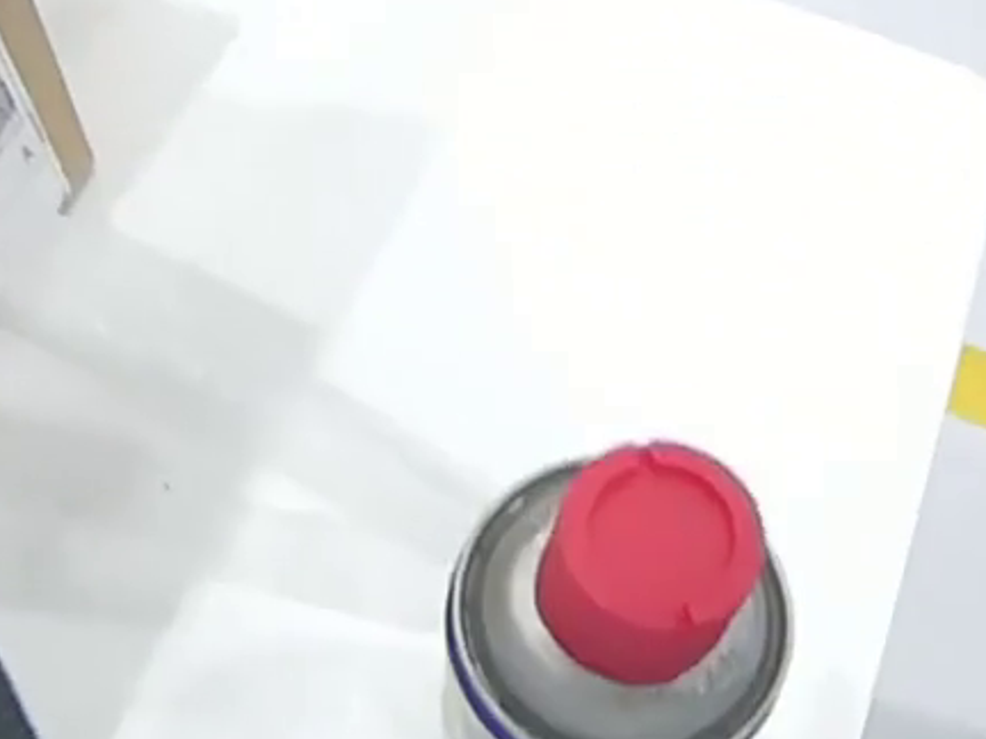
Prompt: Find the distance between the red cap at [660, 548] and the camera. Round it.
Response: 0.17 m

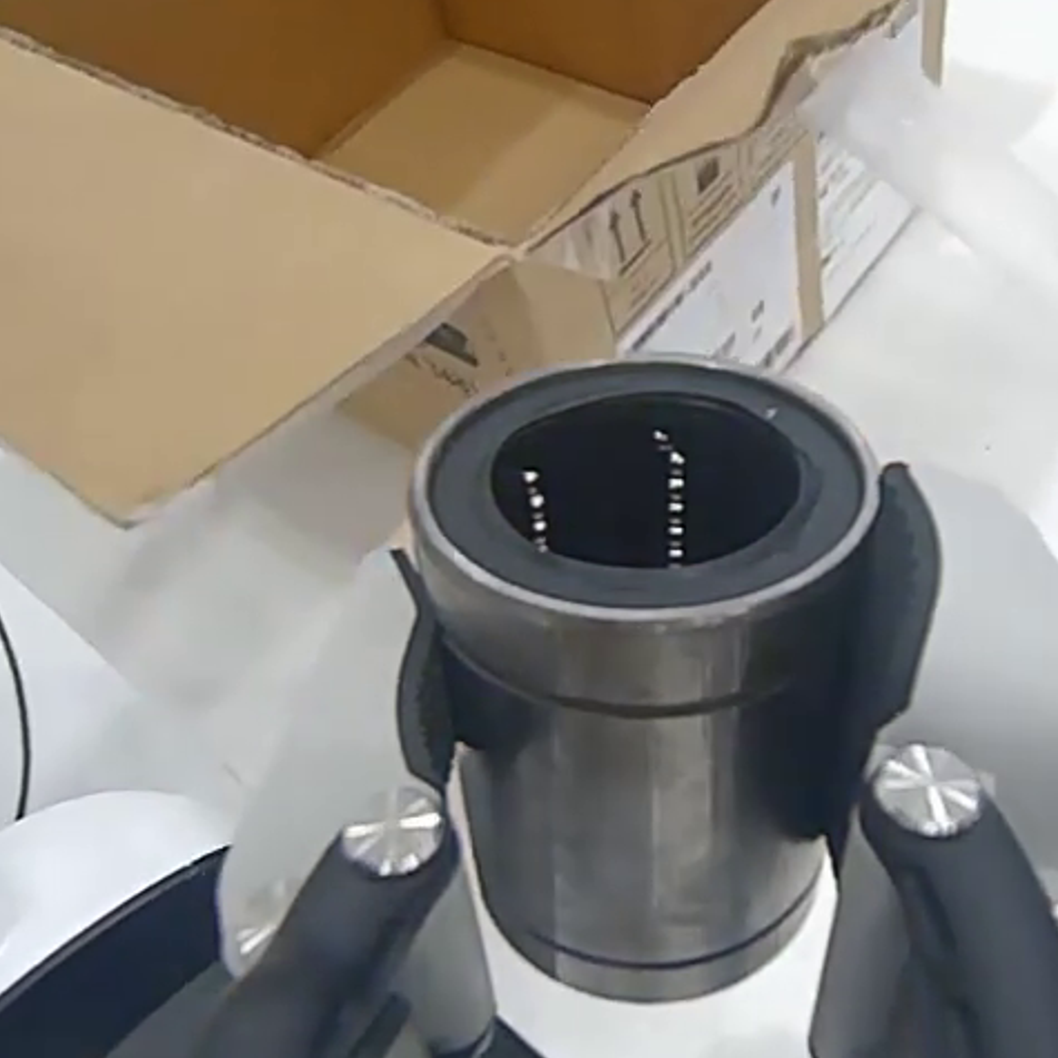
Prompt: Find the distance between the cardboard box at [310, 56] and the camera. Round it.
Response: 0.53 m

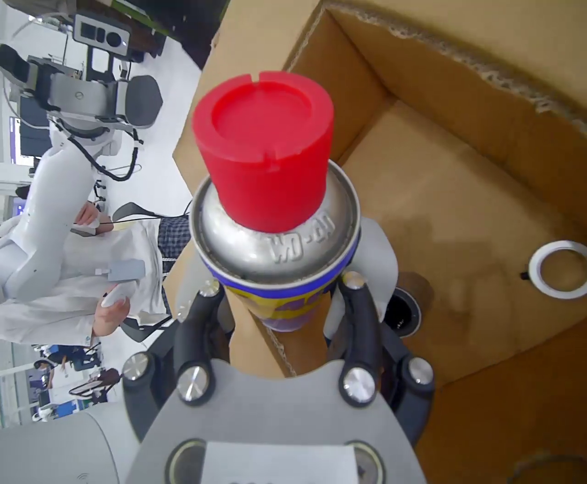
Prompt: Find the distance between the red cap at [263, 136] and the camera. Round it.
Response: 0.05 m

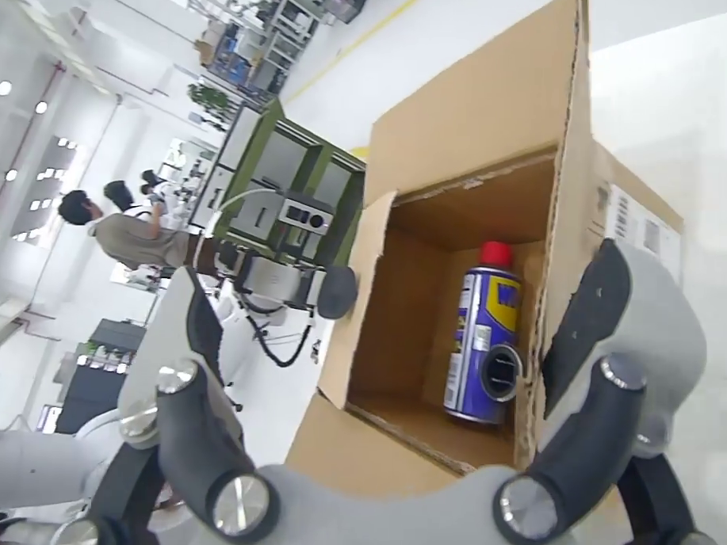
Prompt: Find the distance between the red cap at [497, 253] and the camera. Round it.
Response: 0.44 m

